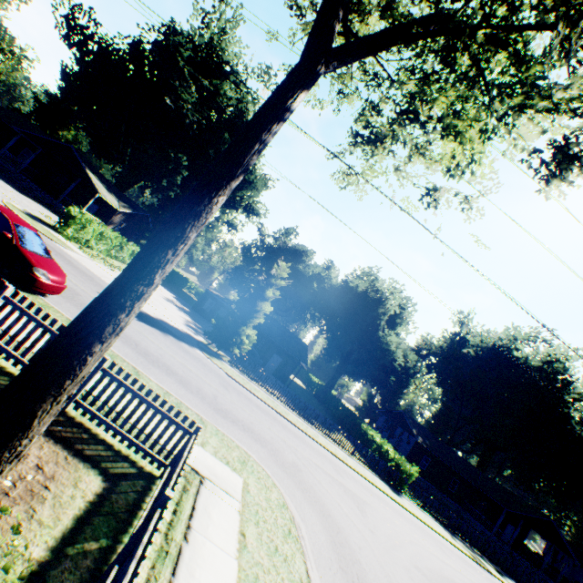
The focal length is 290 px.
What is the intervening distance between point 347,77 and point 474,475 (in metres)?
49.9

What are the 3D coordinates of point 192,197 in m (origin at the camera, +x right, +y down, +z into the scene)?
(-1.58, -1.50, 4.65)

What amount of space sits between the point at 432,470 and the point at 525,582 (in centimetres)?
1378

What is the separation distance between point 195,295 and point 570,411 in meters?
74.3

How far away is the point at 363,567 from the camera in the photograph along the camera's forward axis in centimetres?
873

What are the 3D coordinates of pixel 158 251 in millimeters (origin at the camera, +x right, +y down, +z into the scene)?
(-2018, -603, 4438)

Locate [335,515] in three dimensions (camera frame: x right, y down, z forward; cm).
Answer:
(163, 825, 1076)

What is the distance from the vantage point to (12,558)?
3352mm

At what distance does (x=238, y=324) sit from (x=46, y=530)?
18.6m

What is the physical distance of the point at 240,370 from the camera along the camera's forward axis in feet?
74.0

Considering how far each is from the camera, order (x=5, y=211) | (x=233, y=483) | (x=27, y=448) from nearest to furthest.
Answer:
(x=27, y=448) → (x=233, y=483) → (x=5, y=211)

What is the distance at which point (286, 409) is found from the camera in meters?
21.7

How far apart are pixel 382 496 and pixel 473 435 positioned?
6481 centimetres

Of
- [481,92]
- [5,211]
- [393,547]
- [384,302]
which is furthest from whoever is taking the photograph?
[384,302]

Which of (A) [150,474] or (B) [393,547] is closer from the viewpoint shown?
(A) [150,474]

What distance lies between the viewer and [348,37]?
805 centimetres

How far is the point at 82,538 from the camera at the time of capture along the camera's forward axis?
4.06 meters

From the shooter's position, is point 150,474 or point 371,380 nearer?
point 150,474

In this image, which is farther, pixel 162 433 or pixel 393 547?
pixel 393 547

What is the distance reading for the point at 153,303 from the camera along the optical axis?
2338cm

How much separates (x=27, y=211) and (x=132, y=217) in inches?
758

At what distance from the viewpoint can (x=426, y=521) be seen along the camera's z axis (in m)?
20.5

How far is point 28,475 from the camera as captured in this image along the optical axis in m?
4.27
